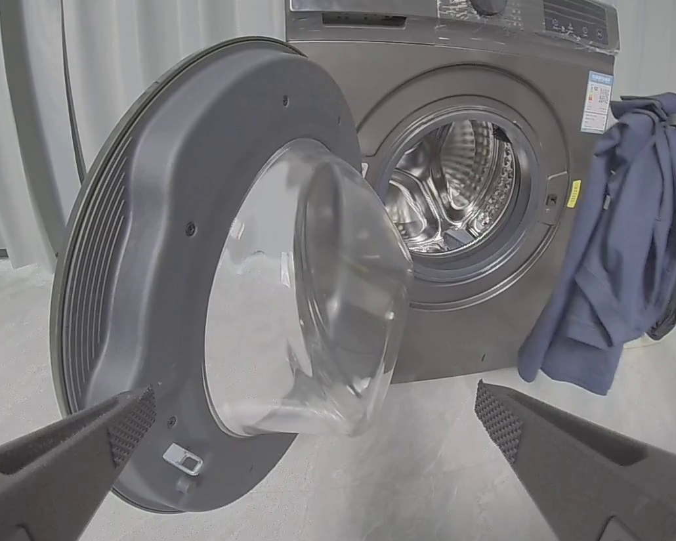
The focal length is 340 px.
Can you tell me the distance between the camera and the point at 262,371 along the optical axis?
0.23 m

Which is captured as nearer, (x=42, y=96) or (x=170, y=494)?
(x=170, y=494)

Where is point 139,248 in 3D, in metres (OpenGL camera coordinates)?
(-0.101, 0.009, -0.156)

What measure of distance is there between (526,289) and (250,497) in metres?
0.69

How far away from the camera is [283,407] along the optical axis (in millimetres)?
242

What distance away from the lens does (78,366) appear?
142 millimetres

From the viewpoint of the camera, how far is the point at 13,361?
0.71 m

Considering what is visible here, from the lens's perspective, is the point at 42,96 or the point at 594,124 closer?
the point at 594,124

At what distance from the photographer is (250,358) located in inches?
9.03

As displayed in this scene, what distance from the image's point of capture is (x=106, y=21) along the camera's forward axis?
715mm

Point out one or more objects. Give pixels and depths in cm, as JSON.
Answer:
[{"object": "door", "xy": [205, 268], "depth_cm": 19.3}]

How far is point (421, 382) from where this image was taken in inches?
32.40

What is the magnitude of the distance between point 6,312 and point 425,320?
4.281 feet

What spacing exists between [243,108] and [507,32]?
0.47 meters

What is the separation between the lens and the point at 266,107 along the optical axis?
0.21m

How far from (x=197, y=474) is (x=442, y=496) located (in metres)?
0.55

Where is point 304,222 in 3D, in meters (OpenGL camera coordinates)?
(-0.024, 0.035, -0.248)

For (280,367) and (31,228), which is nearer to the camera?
(280,367)
